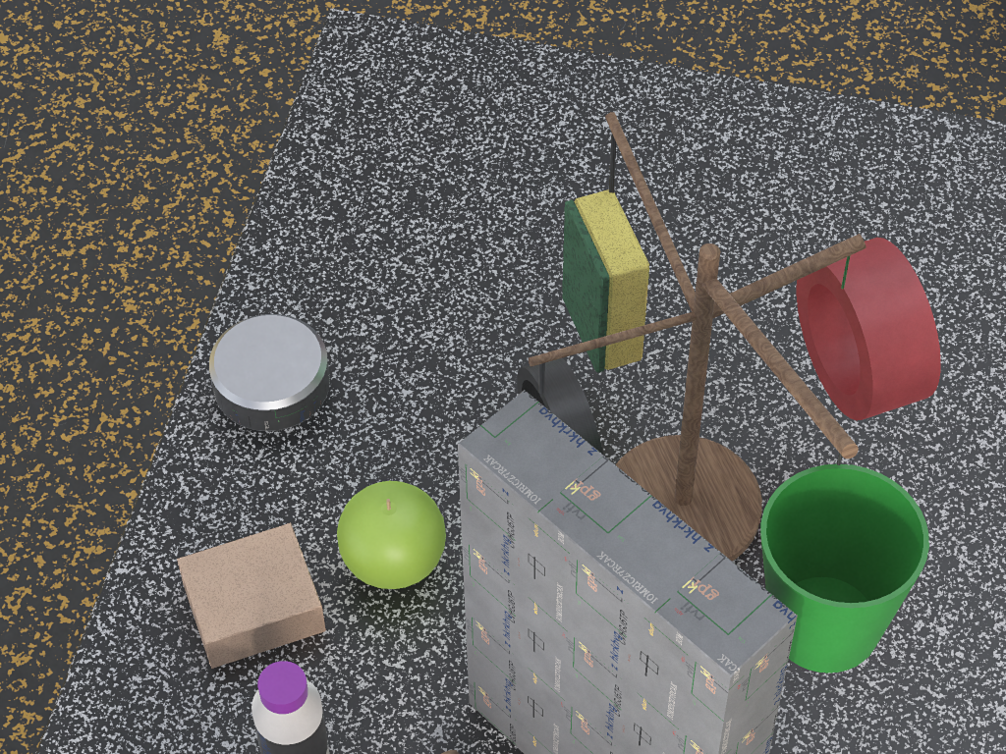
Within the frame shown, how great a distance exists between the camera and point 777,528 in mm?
1223

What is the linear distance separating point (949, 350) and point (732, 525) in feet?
0.765

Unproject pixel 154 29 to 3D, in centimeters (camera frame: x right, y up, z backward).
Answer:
(-46.1, 45.9, -295.2)

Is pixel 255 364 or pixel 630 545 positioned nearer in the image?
pixel 630 545

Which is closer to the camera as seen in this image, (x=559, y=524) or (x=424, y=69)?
(x=559, y=524)

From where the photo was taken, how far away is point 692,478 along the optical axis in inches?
59.93

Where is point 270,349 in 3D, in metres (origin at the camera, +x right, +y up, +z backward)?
(-0.167, 0.020, -1.603)

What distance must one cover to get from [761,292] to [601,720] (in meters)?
0.280

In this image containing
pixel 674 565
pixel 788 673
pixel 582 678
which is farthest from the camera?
pixel 788 673

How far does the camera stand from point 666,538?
1.186m

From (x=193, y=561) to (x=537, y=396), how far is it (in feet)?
0.860

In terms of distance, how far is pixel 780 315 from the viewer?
65.36 inches

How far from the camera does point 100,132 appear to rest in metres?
2.849

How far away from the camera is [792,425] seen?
5.259ft

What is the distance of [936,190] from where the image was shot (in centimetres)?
172.9

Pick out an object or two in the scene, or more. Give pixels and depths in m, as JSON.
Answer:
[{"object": "bottle", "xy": [288, 712], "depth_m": 1.375}, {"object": "cup", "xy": [841, 559], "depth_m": 1.267}]

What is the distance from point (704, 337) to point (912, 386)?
0.144 meters

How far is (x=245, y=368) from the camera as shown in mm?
1593
